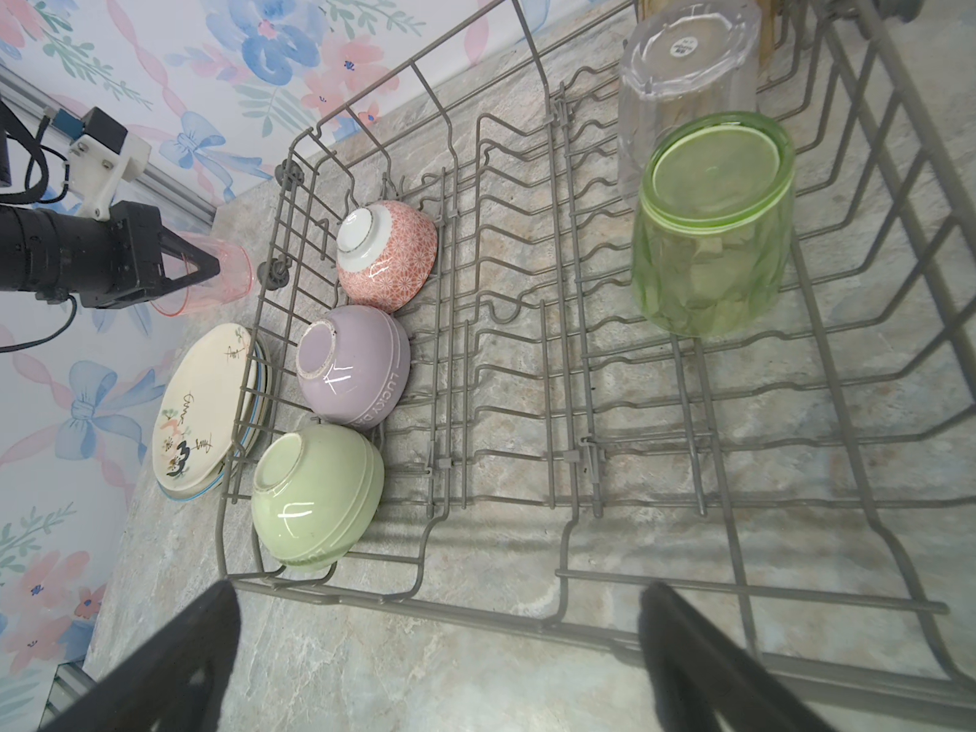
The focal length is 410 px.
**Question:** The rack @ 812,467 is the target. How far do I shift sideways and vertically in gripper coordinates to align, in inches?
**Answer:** The in-plane displacement from the gripper axis to the rack @ 812,467 amounts to 7.9 in right and 2.2 in down.

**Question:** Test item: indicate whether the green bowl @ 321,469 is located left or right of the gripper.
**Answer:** Left, as far as I can tell.

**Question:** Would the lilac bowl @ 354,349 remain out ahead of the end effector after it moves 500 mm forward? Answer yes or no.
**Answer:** No.

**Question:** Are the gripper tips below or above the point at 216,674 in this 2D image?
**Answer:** In the 2D image, the gripper tips are above the point at 216,674.

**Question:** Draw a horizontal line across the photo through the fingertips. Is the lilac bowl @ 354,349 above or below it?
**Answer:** The lilac bowl @ 354,349 appears above the fingertips in the photo.

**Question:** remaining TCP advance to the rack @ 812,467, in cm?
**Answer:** 11.0 cm from the fingertips.

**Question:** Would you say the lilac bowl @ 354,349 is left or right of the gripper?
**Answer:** Easy: left.

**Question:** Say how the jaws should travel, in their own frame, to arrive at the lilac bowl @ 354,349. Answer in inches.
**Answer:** It's 2.7 in left, 2.2 in down and 10.1 in forward.

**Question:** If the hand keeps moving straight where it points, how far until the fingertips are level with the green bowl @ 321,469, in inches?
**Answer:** 7.3 in from the fingertips.

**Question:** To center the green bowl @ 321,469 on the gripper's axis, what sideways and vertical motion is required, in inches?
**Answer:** In the end effector's frame, pointing the fingers straight at the green bowl @ 321,469 calls for a shift of 3.4 in left and 4.6 in down.

